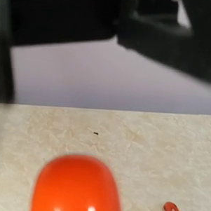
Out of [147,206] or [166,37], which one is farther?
[147,206]

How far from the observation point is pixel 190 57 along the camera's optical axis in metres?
0.09

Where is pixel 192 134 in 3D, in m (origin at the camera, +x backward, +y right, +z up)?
(-0.764, 0.187, -0.062)

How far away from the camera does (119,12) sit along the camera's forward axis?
139 mm

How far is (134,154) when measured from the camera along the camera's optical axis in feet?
2.21

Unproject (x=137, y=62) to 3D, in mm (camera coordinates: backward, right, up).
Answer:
(-796, 71, 95)

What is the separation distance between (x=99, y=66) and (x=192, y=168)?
29.4 cm

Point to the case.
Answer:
(73,204)

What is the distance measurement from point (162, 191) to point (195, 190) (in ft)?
0.20

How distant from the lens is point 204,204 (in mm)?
589

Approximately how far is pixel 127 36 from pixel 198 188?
0.54 meters

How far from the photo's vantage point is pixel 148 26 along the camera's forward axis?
11.4 cm

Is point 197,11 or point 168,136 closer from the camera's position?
point 197,11

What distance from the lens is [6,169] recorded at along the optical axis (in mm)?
577

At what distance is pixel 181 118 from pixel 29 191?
40.4 cm

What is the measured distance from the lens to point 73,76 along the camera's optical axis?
787 mm

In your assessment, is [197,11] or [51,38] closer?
[197,11]

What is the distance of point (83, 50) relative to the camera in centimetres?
75.6
